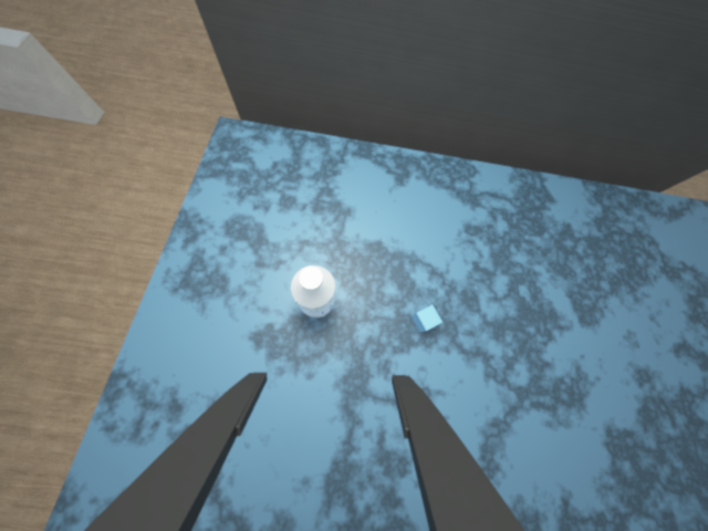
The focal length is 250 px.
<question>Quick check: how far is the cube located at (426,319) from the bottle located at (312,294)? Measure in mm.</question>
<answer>220 mm</answer>
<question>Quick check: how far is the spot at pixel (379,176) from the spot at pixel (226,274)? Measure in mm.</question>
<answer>396 mm</answer>
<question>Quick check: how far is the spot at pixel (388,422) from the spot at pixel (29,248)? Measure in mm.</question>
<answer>1588 mm</answer>
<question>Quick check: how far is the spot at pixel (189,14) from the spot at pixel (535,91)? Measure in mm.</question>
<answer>2190 mm</answer>
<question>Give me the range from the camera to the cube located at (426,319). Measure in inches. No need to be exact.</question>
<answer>18 in</answer>
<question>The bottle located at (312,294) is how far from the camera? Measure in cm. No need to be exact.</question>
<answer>35 cm</answer>
